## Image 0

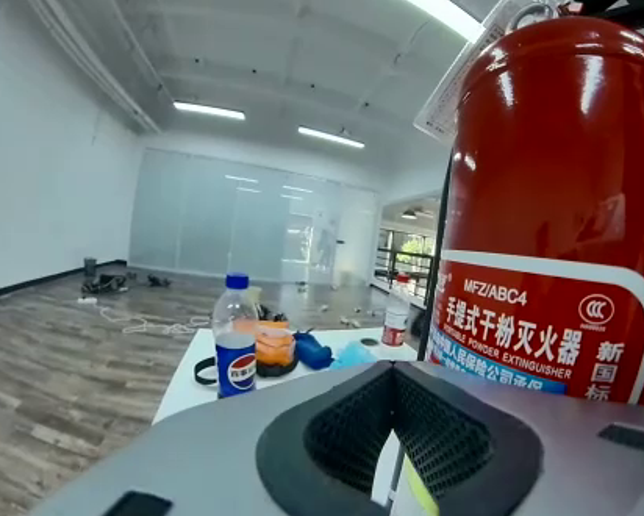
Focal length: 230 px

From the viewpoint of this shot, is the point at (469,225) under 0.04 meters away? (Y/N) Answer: N.
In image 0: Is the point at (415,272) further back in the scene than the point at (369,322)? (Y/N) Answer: Y.
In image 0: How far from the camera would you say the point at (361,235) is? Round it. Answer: Around 5.5 meters.
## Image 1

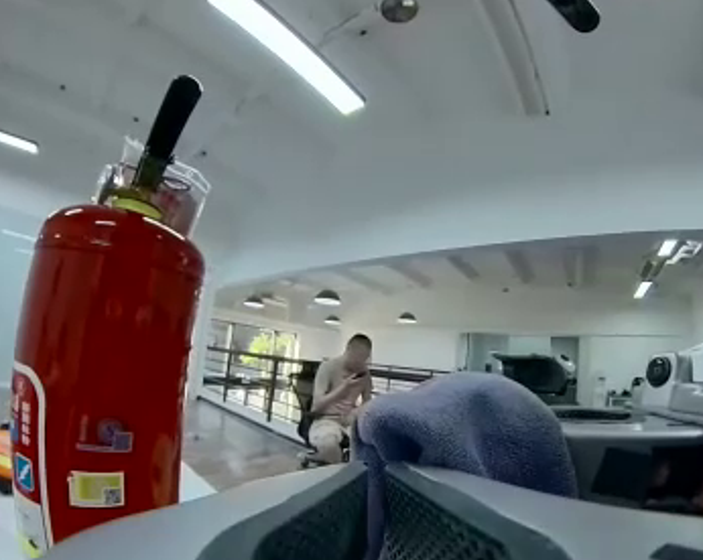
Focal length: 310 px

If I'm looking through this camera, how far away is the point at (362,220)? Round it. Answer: Close to 3.6 meters.
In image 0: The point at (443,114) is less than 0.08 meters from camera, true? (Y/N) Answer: N.
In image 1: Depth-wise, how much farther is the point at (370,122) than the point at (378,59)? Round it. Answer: Just about 0.8 meters.
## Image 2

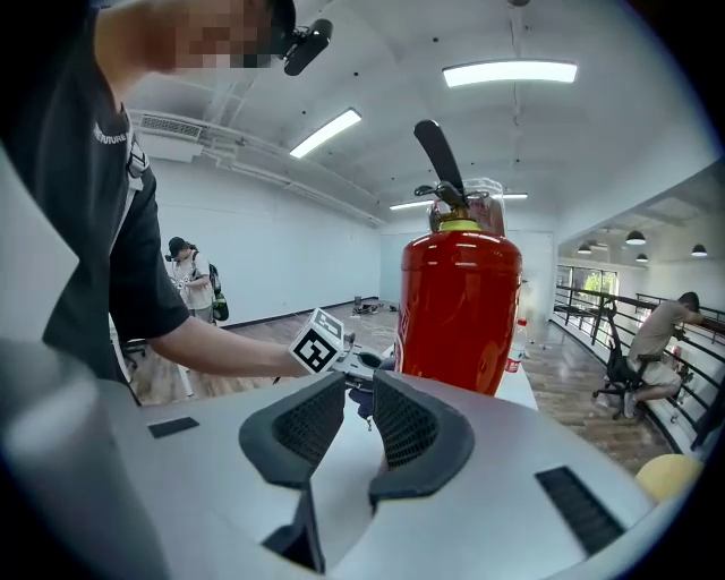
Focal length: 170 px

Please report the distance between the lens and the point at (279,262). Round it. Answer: Maybe 3.4 meters.
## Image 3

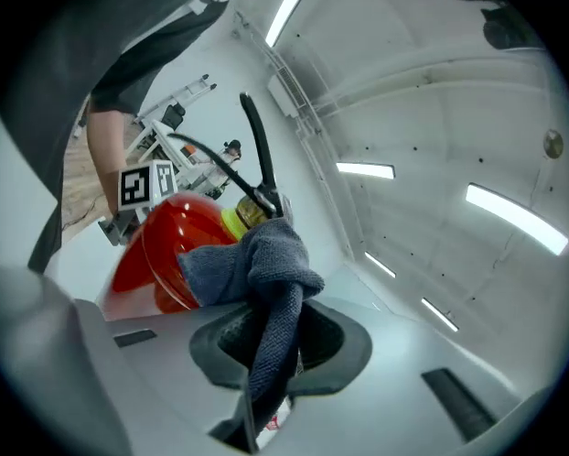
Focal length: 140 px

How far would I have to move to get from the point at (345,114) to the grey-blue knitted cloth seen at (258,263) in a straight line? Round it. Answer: Estimated: 3.5 meters.
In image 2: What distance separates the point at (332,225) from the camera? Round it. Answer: Maybe 4.4 meters.
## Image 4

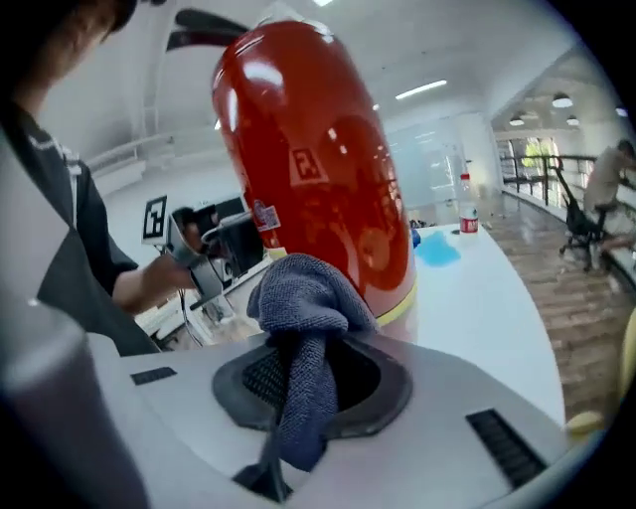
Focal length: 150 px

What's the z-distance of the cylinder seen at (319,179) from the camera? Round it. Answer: About 0.1 meters.
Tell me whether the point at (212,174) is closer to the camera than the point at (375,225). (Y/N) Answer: N.
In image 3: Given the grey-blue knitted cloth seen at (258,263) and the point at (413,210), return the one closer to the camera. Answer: Should be the grey-blue knitted cloth seen at (258,263).
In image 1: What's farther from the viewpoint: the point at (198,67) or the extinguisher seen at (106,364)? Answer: I think the point at (198,67).
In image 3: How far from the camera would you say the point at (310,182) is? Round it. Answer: It's about 3.8 meters away.
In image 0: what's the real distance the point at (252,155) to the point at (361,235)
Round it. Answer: About 3.0 meters apart.
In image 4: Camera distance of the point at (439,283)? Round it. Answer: Its depth is about 0.3 meters.
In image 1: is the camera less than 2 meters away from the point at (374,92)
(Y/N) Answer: N.
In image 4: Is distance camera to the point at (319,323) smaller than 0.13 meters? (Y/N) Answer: Y.
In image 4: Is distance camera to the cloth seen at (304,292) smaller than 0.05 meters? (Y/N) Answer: N.
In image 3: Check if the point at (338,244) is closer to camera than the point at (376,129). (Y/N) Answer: N.
